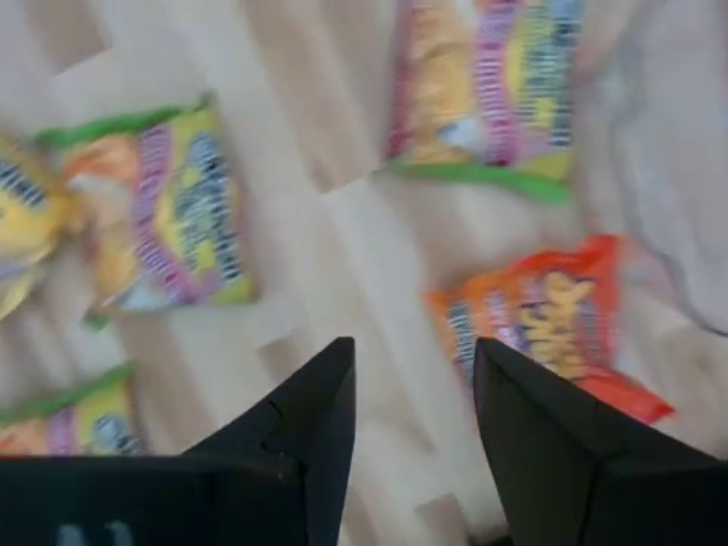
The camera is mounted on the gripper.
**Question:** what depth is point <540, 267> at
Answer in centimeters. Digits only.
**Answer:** 30.2

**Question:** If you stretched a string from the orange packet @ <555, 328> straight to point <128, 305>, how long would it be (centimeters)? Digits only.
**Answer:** 26.8

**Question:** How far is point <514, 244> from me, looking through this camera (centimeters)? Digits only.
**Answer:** 33.7

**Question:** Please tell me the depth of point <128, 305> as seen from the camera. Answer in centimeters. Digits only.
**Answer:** 31.5

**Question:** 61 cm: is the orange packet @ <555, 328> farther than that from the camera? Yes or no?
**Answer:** No

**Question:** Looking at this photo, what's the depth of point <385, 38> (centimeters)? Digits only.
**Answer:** 32.3

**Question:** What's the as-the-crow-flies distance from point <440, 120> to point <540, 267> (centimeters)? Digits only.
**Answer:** 10.9

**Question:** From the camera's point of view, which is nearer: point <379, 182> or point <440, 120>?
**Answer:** point <440, 120>

